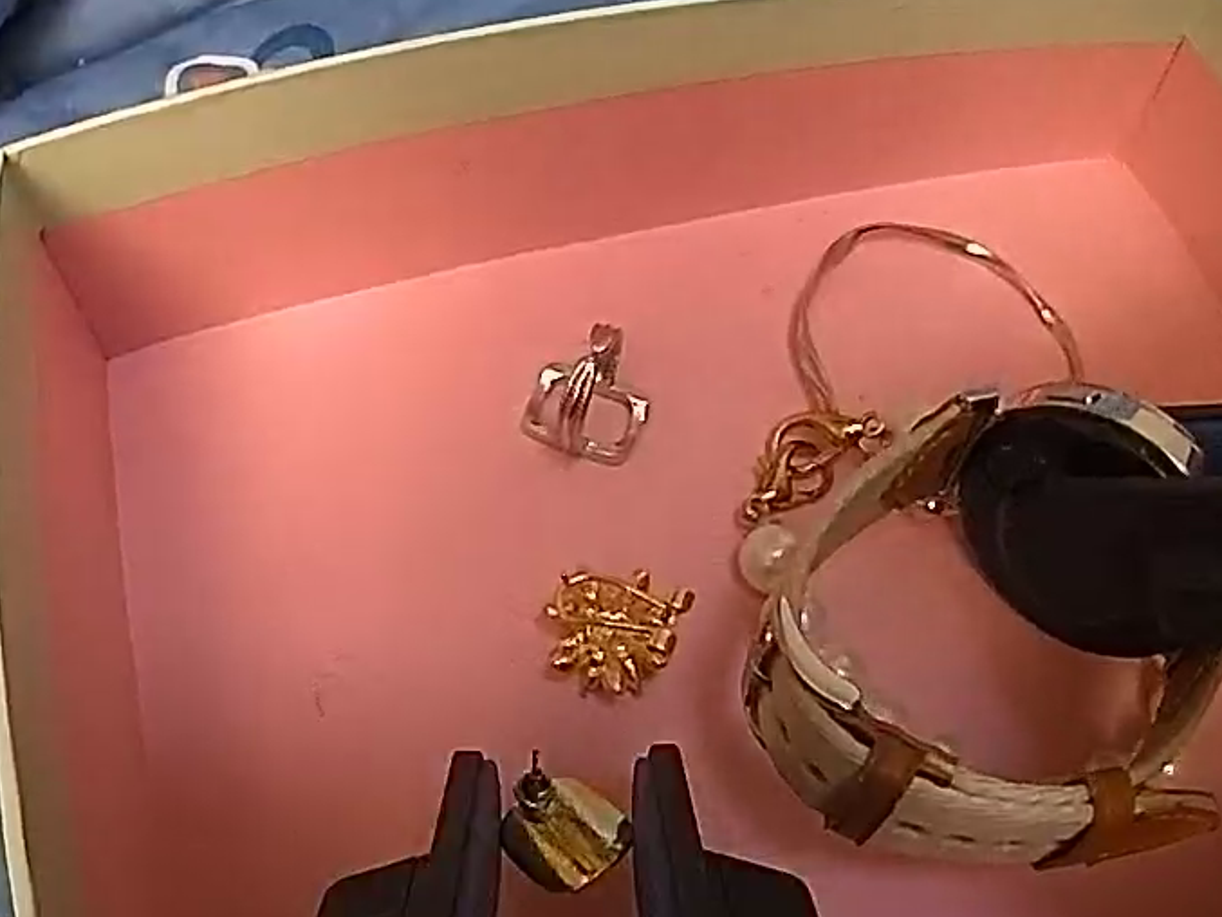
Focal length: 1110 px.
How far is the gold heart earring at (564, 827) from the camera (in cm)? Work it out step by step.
Actual size ≈ 1.4 cm
Edge pixels: (529, 880), (591, 788)
Apparent size = √((591 - 529)² + (880 - 788)²) = 111 px
Distance = focal length × actual size / apparent size = 1110 × 1.4 / 111 = 14.0 cm
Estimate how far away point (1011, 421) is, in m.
0.13
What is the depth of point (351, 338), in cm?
16.8
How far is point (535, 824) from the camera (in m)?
0.13
